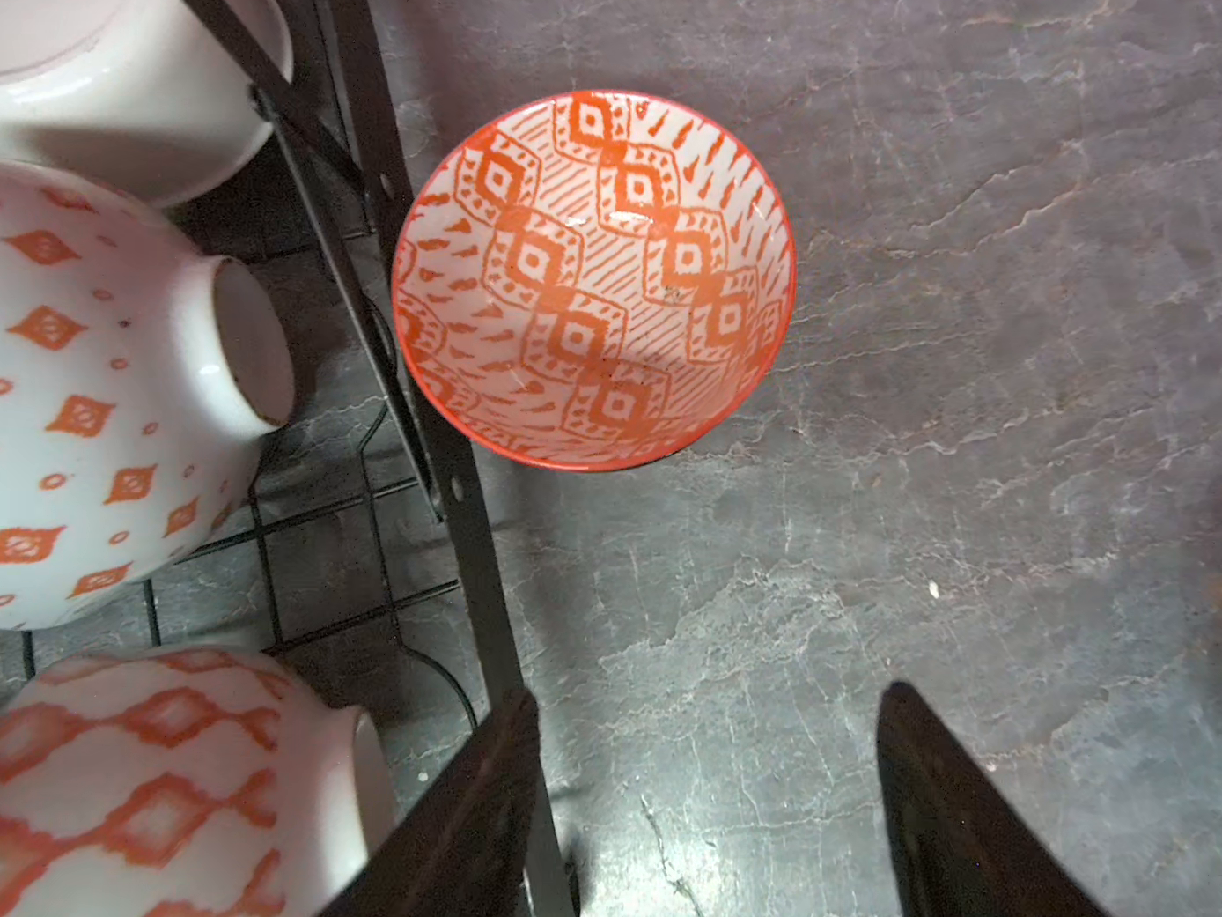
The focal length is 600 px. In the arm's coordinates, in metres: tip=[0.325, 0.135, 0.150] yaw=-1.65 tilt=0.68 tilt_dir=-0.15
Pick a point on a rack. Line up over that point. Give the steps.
Rack: at (452, 475)
Going straight down, the gripper lands at: (675, 605)
Error right in the picture ~ -0.068 m
Error up in the picture ~ 0.043 m
Picture right, in the arm's axes = (cos(yaw), sin(yaw)) = (cos(-1.65), sin(-1.65)) = (-0.079, -0.997)
Picture up, in the arm's axes = (-sin(yaw), cos(yaw)) = (0.997, -0.079)
Move = error right * picture right + error up * picture up = -0.068 * (-0.079, -0.997) + 0.043 * (0.997, -0.079) = (0.048, 0.064) m
New position = tip + move = (0.325, 0.135) + (0.048, 0.064) = (0.373, 0.199) m
Distance to move = sqrt(0.048**2 + 0.064**2) = 0.080 m
Lined up to begin with (within 0.02 m)? 0.080 >= 0.02, so no
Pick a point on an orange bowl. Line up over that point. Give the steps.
Orange bowl: at (593, 278)
Going straight down, the gripper lands at: (675, 605)
Error right in the picture ~ -0.032 m
Error up in the picture ~ 0.113 m
Picture right, in the arm's axes = (cos(yaw), sin(yaw)) = (cos(-1.65), sin(-1.65)) = (-0.079, -0.997)
Picture up, in the arm's axes = (-sin(yaw), cos(yaw)) = (0.997, -0.079)
Move = error right * picture right + error up * picture up = -0.032 * (-0.079, -0.997) + 0.113 * (0.997, -0.079) = (0.115, 0.023) m
New position = tip + move = (0.325, 0.135) + (0.115, 0.023) = (0.440, 0.158) m
Distance to move = sqrt(0.115**2 + 0.023**2) = 0.117 m
Lined up to begin with (within 0.02 m)? 0.117 >= 0.02, so no
